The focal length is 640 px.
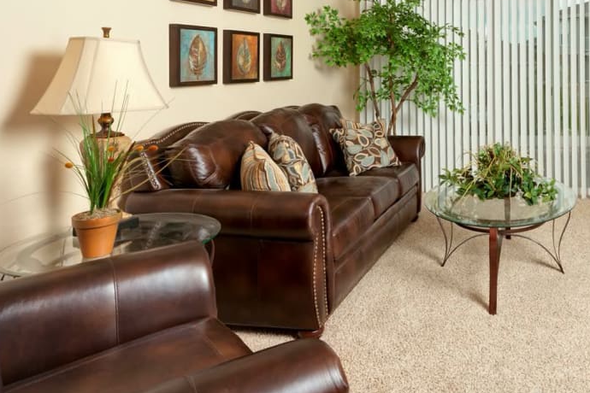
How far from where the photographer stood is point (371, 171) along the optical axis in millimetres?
4561

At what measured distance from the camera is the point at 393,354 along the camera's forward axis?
2.75 metres

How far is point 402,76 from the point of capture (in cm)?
602

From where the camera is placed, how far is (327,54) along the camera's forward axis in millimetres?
5545

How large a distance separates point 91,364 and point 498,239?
7.47 ft

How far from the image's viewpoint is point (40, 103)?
7.93 feet

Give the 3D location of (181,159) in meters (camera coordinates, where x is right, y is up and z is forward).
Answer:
(-0.55, 0.18, 3.10)

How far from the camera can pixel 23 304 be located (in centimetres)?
161

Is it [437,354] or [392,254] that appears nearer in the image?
[437,354]

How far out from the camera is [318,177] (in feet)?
15.0

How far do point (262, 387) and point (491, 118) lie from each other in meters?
5.59

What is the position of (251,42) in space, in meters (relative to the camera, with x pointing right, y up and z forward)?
(-0.30, 1.08, 4.42)

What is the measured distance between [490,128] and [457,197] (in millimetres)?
2909

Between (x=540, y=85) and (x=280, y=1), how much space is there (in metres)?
2.85

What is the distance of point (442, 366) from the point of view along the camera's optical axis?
2.64 meters

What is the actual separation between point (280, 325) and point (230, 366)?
5.74ft

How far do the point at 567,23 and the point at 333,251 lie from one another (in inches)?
168

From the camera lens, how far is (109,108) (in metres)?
2.38

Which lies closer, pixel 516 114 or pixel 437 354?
pixel 437 354

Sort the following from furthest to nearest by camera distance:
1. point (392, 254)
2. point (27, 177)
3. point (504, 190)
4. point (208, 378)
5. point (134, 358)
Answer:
point (392, 254) → point (504, 190) → point (27, 177) → point (134, 358) → point (208, 378)

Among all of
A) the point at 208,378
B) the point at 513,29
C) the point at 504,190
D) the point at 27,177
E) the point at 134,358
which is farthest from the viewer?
the point at 513,29

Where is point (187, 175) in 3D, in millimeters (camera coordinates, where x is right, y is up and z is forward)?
(-522, 103, 3098)
